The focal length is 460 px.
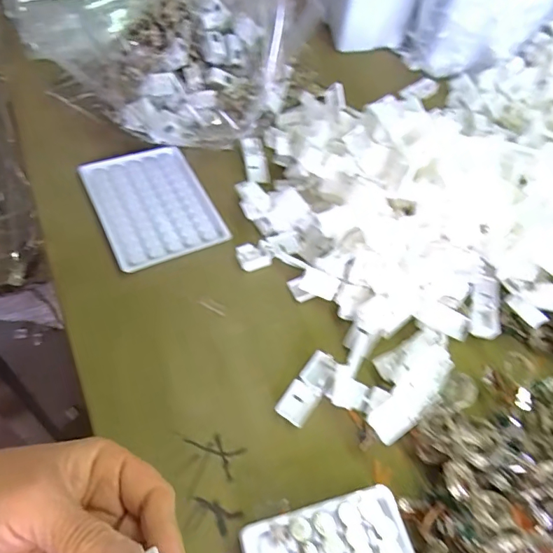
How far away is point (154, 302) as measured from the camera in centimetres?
36.7

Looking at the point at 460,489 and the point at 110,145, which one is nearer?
the point at 460,489

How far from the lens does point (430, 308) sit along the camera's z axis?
361 millimetres

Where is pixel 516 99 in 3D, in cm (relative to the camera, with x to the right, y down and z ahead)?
(28.1, -20.7, 54.3)

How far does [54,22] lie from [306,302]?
44.0 centimetres

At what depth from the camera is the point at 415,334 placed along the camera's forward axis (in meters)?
0.36

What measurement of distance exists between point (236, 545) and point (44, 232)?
11.88 inches

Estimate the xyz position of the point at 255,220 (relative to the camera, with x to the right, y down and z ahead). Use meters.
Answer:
(-0.019, -0.049, 0.406)

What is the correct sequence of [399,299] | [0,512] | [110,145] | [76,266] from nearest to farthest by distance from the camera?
[0,512]
[399,299]
[76,266]
[110,145]

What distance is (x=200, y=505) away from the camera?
0.28 meters

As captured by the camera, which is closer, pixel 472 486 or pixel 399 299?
pixel 472 486

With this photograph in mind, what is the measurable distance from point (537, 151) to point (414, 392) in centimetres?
28.9

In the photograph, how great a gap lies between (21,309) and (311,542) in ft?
3.00

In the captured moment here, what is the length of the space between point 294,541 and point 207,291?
188 millimetres

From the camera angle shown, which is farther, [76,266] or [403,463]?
[76,266]

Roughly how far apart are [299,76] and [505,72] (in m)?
0.25

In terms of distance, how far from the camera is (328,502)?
0.914 ft

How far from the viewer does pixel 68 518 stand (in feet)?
0.65

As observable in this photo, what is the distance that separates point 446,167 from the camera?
1.222ft

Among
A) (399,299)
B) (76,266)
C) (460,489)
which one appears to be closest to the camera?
(460,489)

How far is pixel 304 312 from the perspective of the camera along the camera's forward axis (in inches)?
14.61

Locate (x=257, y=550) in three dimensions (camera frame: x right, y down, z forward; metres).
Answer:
(-0.011, 0.155, 0.263)

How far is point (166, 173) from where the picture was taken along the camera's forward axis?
43.2 cm
